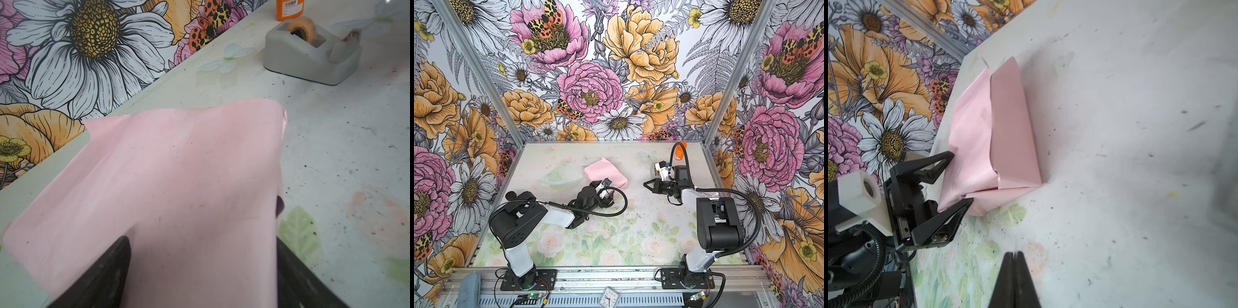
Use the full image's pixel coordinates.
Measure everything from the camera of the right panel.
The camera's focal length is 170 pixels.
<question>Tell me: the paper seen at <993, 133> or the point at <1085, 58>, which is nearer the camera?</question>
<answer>Looks like the paper seen at <993, 133>.</answer>
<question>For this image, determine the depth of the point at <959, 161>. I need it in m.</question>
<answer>Its depth is about 0.231m.</answer>
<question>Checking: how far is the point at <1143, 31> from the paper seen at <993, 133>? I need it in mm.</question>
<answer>Around 184mm, point to point.</answer>
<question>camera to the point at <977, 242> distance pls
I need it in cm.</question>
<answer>The point at <977, 242> sits about 27.7cm away.</answer>
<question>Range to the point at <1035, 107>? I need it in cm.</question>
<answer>About 28.1cm.</answer>
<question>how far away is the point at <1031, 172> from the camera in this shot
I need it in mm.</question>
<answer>Looks like 210mm.</answer>
